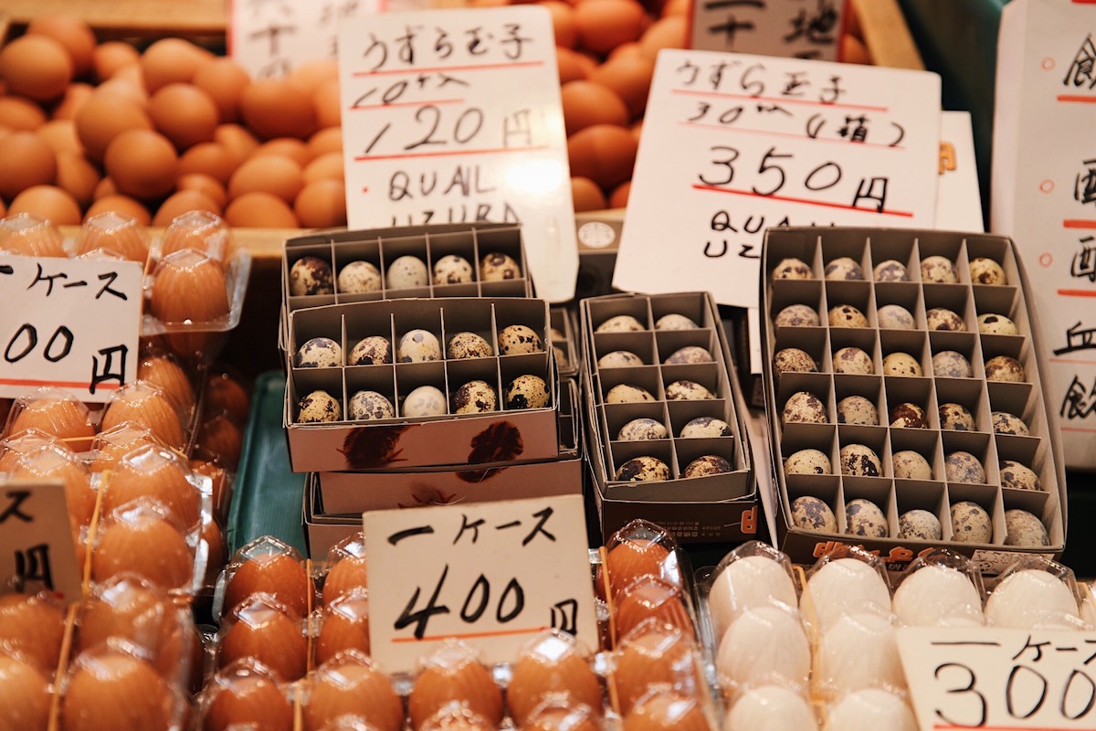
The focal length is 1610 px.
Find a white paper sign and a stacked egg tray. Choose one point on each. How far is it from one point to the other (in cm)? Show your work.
White paper sign: at (771, 163), depth ≈ 115.6 cm
Stacked egg tray: at (906, 396), depth ≈ 100.4 cm
Difference across the image ≈ 17.7 cm
Depth difference = 115.6 - 100.4 = 15.2 cm
Distance = sqrt(difference across the image^2 + depth difference^2) = sqrt(17.7^2 + 15.2^2) = 23.3 cm
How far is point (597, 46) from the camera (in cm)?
139.0
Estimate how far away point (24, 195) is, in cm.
121.9
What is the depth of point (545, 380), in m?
0.969
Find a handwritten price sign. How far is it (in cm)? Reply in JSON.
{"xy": [477, 577], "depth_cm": 84.0}
